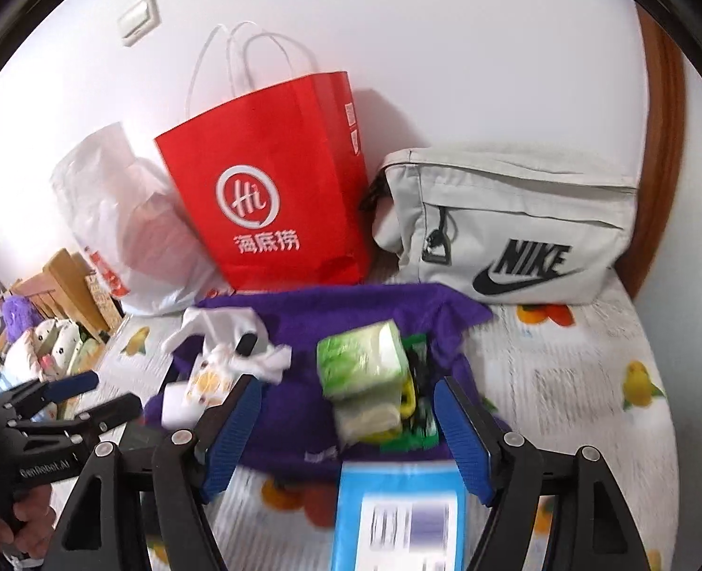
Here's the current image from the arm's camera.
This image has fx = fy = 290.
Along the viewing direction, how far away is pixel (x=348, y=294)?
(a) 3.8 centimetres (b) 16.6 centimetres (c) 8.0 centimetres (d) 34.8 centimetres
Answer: d
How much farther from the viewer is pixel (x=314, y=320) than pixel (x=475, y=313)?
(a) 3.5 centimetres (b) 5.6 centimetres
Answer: b
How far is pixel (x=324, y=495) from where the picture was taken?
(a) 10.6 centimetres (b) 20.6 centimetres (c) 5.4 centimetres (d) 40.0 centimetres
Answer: b
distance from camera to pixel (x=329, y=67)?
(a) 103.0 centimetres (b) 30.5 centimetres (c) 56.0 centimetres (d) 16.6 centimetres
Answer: b
